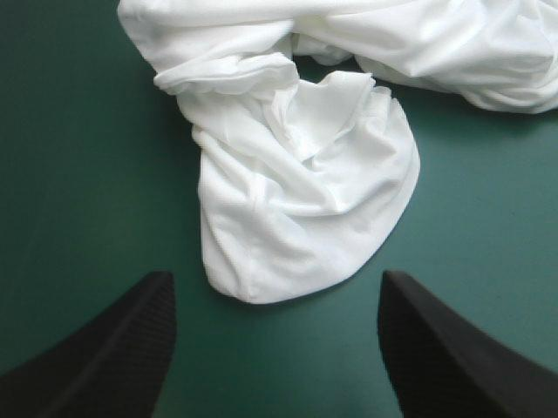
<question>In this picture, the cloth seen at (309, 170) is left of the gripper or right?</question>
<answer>right</answer>
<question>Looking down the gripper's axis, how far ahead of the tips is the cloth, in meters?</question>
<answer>roughly 0.142 metres</answer>
